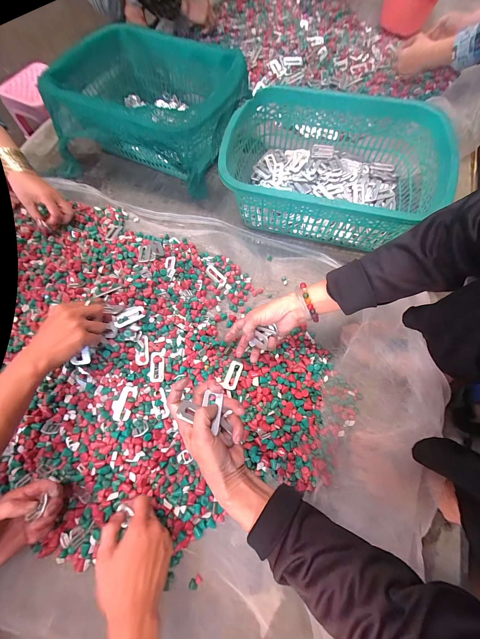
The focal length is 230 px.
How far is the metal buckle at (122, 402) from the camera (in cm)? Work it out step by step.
Edge pixels: (130, 385), (116, 421)
Actual size ≈ 7.1 cm
Size in the image = √((130 − 116)² + (421 − 385)²) = 39 px
Distance = focal length × actual size ÷ size in the image = 230 × 7.1 ÷ 39 = 41.9 cm
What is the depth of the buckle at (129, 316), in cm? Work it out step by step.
Edge pixels: (113, 324), (145, 310)
Actual size ≈ 6.7 cm
Size in the image = √((145 − 113)² + (324 − 310)²) = 35 px
Distance = focal length × actual size ÷ size in the image = 230 × 6.7 ÷ 35 = 44.0 cm
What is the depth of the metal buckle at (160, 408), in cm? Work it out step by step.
Edge pixels: (159, 388), (166, 418)
Actual size ≈ 5.9 cm
Size in the image = √((166 − 159)² + (418 − 388)²) = 31 px
Distance = focal length × actual size ÷ size in the image = 230 × 5.9 ÷ 31 = 43.8 cm
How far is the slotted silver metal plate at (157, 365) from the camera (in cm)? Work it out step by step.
Edge pixels: (157, 352), (156, 382)
Actual size ≈ 6.2 cm
Size in the image = √((157 − 156)² + (382 − 352)²) = 30 px
Distance = focal length × actual size ÷ size in the image = 230 × 6.2 ÷ 30 = 47.5 cm
